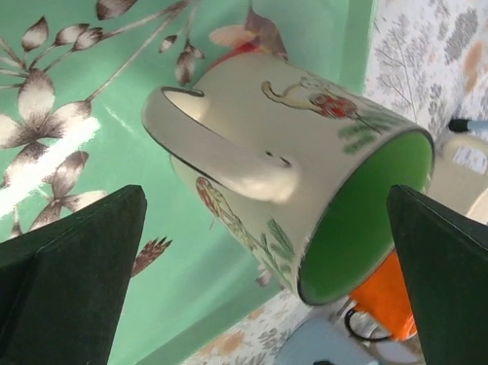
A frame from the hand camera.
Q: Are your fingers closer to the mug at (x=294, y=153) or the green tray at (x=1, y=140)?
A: The mug
